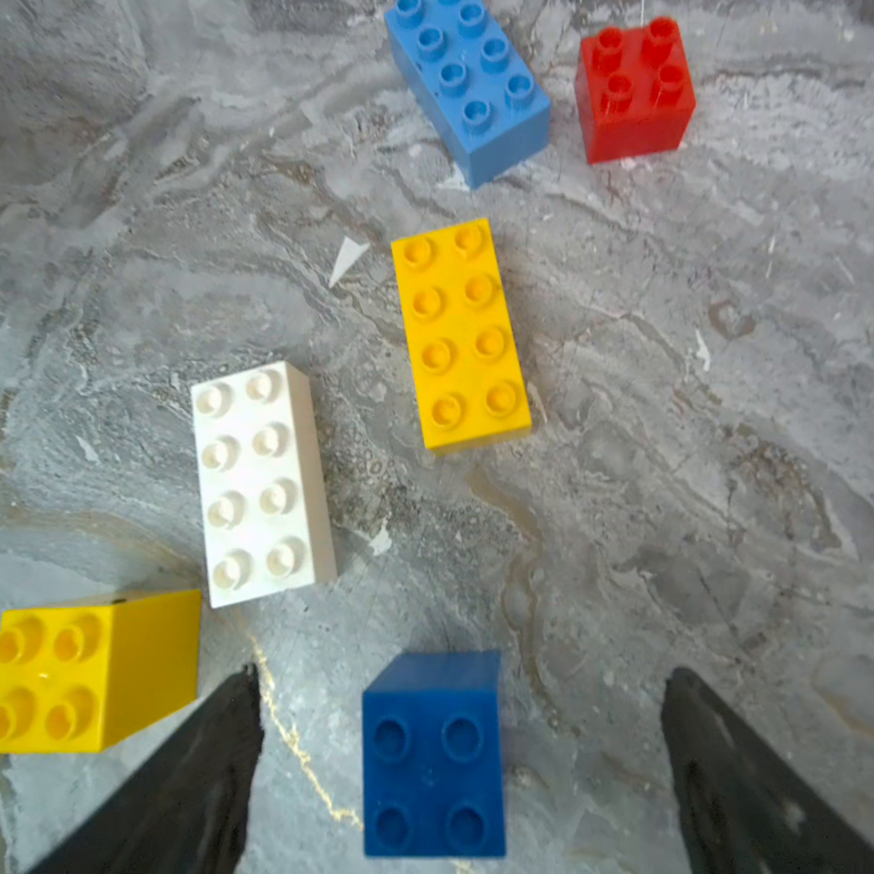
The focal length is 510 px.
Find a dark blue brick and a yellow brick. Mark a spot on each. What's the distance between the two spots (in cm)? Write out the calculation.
Dark blue brick: at (429, 704), depth ≈ 11.6 cm
Yellow brick: at (95, 663), depth ≈ 13.1 cm
Offset in the image plane ≈ 8.6 cm
Depth offset = 13.1 − 11.6 = 1.5 cm
Straight-line distance = √(offset in the image plane² + depth offset²) = √(8.6² + 1.5²) = 8.7 cm
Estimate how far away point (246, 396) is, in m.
0.155
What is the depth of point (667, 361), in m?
0.168
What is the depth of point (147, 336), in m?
0.190
